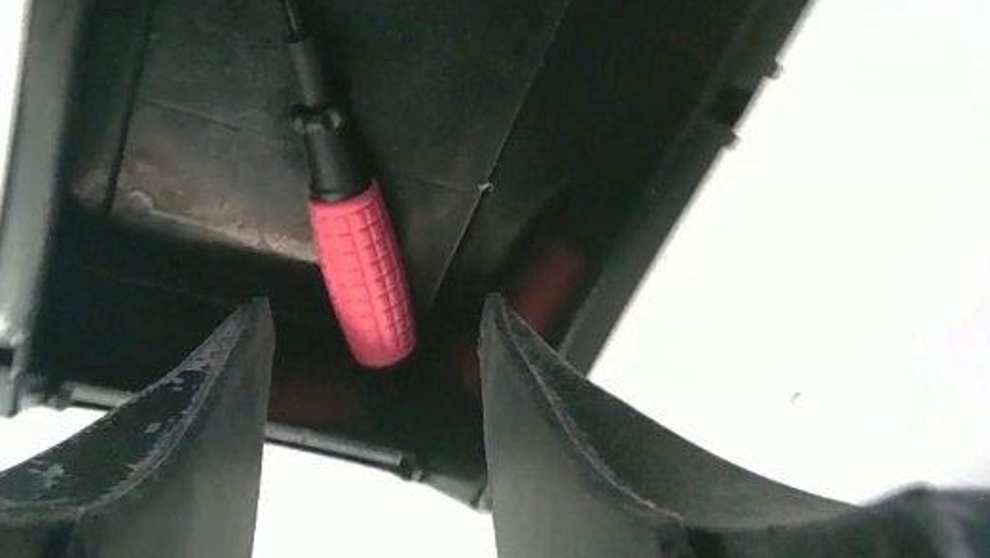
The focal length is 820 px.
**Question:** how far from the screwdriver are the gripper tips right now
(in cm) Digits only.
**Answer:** 6.1

